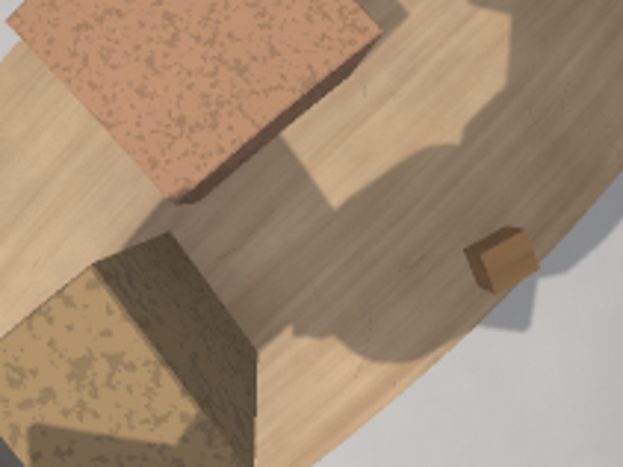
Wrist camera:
The segment joining the block near (503,258) and the box near (125,394) has a length of 15 centimetres.
In this image, the depth of the box near (125,394) is roughly 10 centimetres.
From where the picture was taken, the block near (503,258) is about 19 centimetres away.
Between the spot at (326,335) and the spot at (311,63), the one closer to the camera is the spot at (311,63).
The spot at (426,31) is at a depth of 20 centimetres.
The estimated depth of the spot at (609,300) from the camera is 22 centimetres.
The segment joining the spot at (612,447) and the spot at (326,335) has a length of 17 centimetres.
The spot at (190,258) appears at a camera distance of 20 centimetres.
